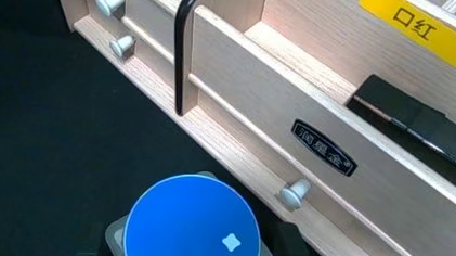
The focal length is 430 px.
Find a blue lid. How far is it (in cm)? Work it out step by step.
Position in the image: (191, 240)
Edge pixels: (124, 242), (260, 242)
Span in the image = 260 - 124 = 136 px
Physical span ~ 5.3 cm
Distance from the camera = focal length * physical span / span in the image = 430 * 5.3 / 136 = 16.8 cm
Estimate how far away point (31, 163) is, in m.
0.248
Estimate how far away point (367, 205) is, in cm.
17.5
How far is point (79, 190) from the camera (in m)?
0.239
